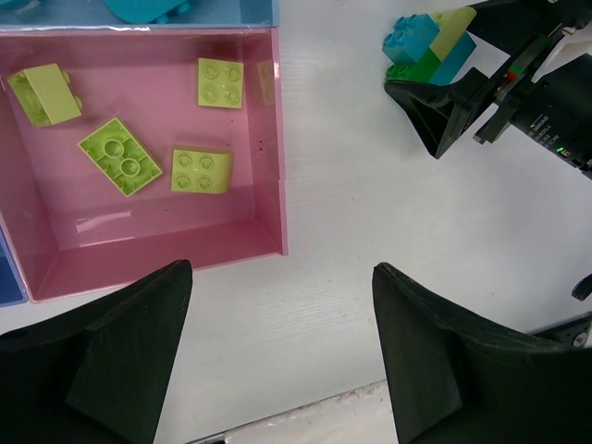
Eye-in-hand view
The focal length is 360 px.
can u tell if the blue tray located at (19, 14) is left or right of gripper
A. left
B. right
A
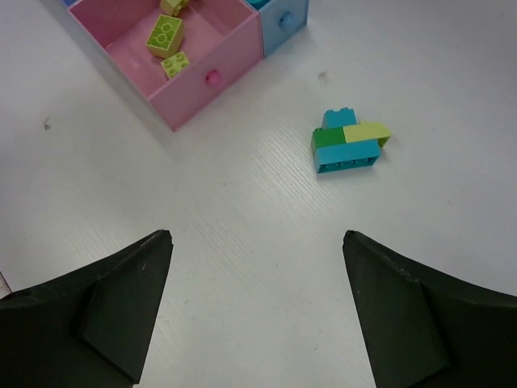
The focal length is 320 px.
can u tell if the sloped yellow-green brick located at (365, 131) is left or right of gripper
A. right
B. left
A
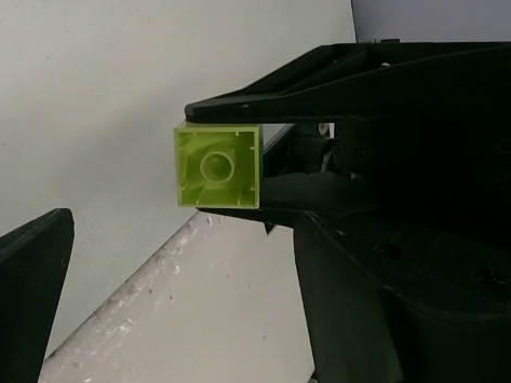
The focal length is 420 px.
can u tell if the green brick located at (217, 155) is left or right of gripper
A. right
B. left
A
